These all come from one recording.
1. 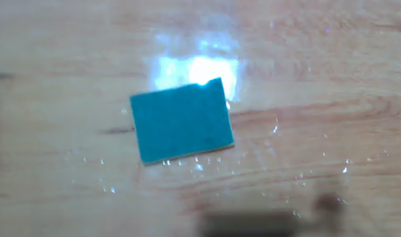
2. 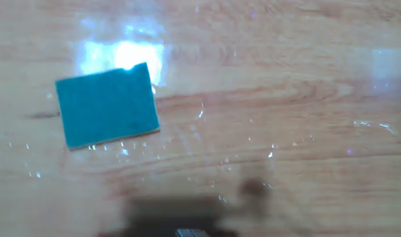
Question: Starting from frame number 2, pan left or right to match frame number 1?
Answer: Left

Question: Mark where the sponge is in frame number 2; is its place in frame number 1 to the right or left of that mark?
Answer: Right

